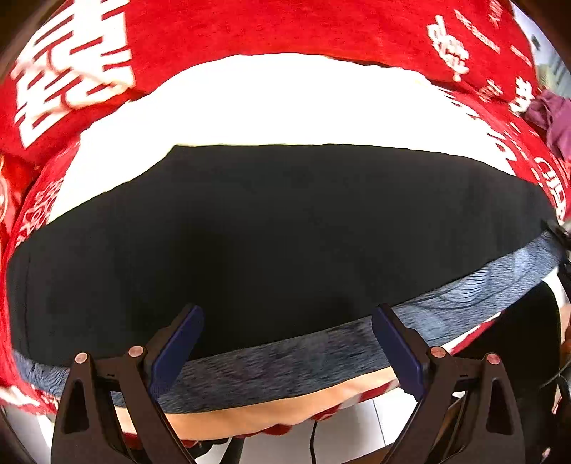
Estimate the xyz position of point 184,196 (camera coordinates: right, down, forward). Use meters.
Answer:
(-0.087, -0.040, 0.168)

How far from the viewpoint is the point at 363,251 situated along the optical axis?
156mm

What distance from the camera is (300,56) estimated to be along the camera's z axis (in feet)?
1.022

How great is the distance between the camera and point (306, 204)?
16.6cm

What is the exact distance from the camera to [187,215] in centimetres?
16.2

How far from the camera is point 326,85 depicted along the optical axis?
282 mm

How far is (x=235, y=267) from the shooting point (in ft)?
0.490

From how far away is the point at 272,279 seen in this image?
14.8 cm

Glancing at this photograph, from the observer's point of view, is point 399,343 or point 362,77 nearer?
point 399,343

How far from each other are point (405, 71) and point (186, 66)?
46.7 centimetres

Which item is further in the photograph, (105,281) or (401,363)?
(105,281)

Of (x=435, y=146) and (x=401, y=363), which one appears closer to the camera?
(x=401, y=363)

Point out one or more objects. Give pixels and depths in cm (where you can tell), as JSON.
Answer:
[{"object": "cream cloth", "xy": [285, 106], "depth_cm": 25.6}, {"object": "pants", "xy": [278, 228], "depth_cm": 16.0}, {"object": "purple cloth", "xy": [552, 118]}, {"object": "red cover", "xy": [249, 28]}, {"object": "blue-grey patterned band", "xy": [285, 361]}]

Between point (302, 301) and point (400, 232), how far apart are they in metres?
0.096

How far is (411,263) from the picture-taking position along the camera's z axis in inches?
6.08

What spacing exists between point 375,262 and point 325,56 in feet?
1.395

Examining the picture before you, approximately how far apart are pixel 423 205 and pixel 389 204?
0.121 ft

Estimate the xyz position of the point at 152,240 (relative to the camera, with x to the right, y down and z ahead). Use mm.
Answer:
(-109, -3, 154)
